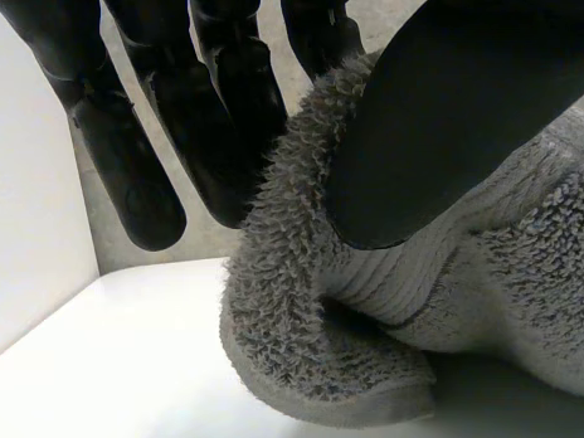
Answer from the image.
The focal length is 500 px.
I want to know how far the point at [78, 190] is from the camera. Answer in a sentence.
The depth is 0.648 m.
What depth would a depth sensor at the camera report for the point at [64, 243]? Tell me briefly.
Depth: 0.591 m.
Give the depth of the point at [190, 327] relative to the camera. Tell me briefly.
Roughly 0.441 m.
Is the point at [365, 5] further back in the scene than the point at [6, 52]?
Yes.
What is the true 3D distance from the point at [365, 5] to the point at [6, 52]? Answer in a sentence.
That's roughly 0.409 m.
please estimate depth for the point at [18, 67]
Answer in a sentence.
That's 0.542 m.
